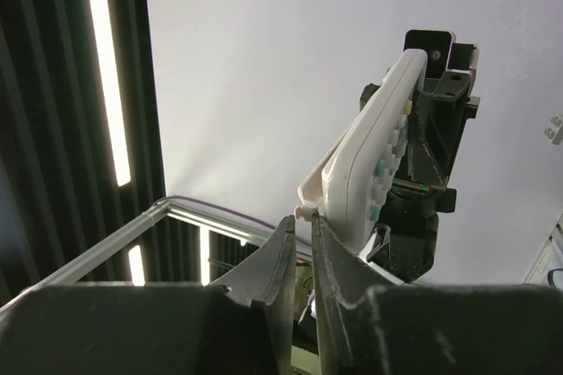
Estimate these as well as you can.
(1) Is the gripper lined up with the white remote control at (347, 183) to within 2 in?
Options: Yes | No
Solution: Yes
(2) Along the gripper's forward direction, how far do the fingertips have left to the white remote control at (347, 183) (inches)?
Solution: 0.4 in
